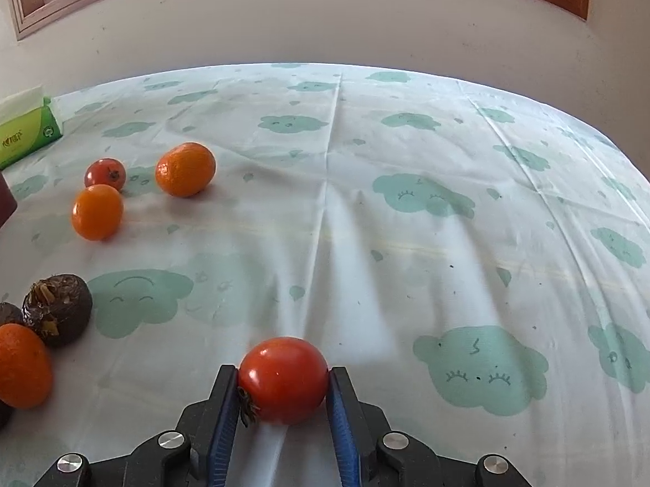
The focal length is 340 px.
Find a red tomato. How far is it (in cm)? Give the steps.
Location: (284, 373)
Endpoints: (265, 341), (306, 418)
Size in the image = sqrt((306 - 265)^2 + (418 - 341)^2) = 87 px
Real size: about 2.9 cm
Distance = focal length * real size / size in the image = 340 * 2.9 / 87 = 11.3 cm
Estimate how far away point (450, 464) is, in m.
0.07
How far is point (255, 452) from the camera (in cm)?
11.3
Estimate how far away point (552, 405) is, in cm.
11.0
